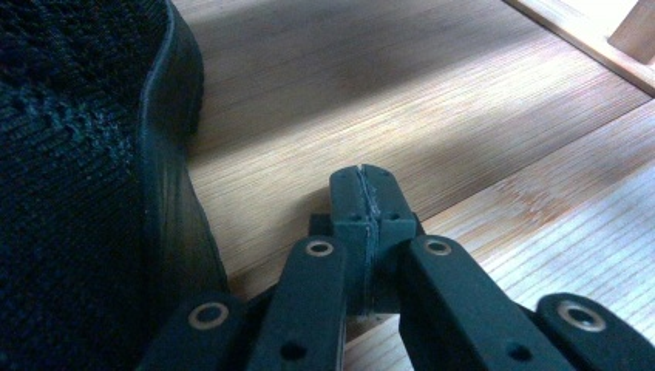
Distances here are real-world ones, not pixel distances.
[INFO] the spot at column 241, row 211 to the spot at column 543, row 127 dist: 0.124 m
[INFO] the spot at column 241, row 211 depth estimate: 0.119 m
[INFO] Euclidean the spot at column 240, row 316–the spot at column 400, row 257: 0.038 m
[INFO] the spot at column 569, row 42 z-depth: 0.163 m
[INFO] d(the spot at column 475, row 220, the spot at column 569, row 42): 0.117 m
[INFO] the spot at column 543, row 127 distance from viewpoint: 0.136 m
